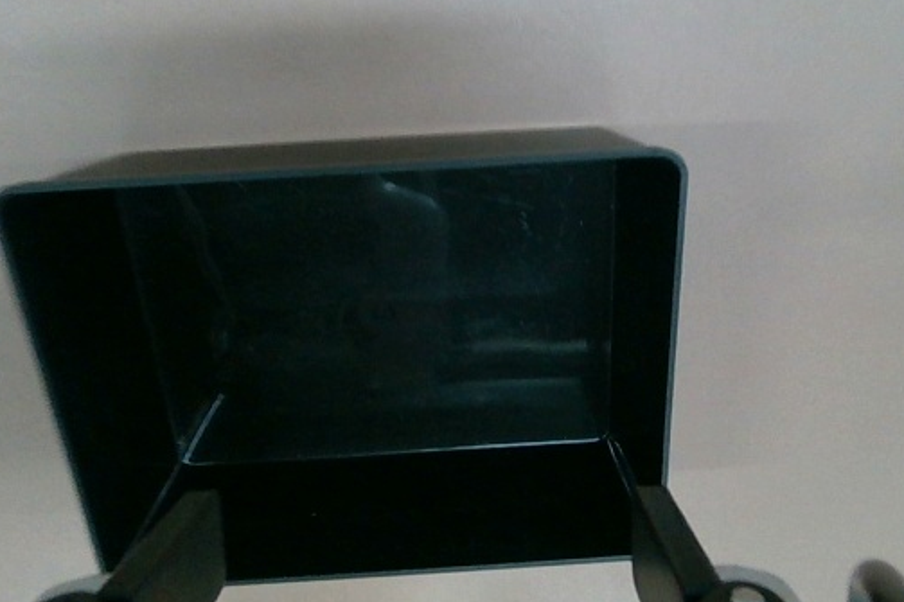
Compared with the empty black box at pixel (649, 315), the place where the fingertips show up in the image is lower.
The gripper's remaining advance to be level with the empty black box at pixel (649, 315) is 8.1 inches.
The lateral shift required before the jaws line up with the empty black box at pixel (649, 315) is 4.2 inches to the right.
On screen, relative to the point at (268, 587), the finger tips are higher.
